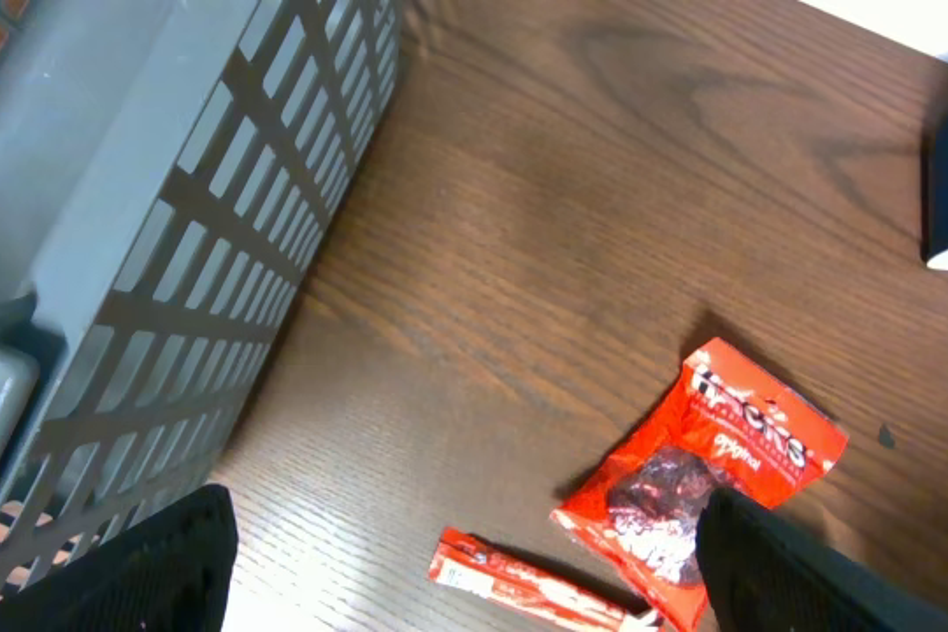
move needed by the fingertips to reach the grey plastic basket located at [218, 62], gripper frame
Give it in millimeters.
left: 52, up: 68, forward: 62
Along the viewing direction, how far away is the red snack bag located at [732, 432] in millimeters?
348
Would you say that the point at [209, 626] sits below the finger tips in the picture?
yes
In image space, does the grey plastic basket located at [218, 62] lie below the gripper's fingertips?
no
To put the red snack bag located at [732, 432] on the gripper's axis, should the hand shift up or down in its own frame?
down
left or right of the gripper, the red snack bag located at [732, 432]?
right
